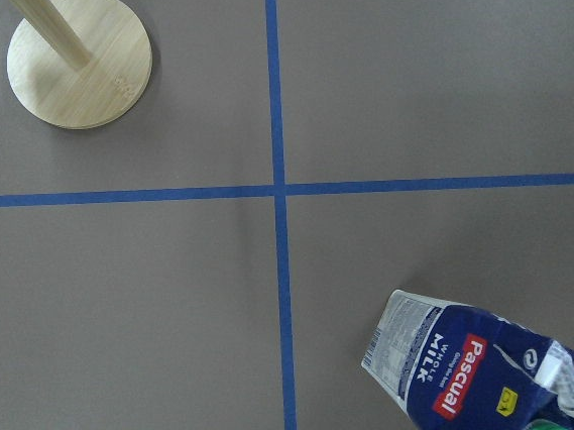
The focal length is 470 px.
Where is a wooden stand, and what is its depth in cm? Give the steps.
Pixel: (80, 57)
Edges: (11, 42), (122, 3)
Size in pixels = sqrt((122 - 11)^2 + (42 - 3)^2) = 118 px
Actual size ≈ 10.3 cm
Distance = focal length * actual size / size in pixels = 470 * 10.3 / 118 = 41.0 cm
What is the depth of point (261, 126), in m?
0.417
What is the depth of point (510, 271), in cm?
40.2
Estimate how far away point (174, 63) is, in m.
0.425
